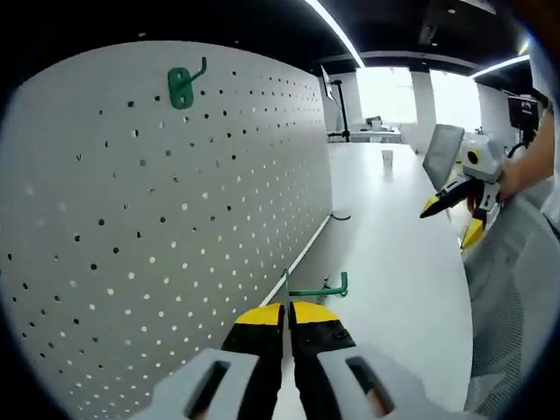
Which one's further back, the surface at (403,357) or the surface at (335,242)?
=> the surface at (335,242)
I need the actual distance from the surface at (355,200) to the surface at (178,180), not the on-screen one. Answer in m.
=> approx. 0.544 metres
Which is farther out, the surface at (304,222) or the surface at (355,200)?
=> the surface at (355,200)
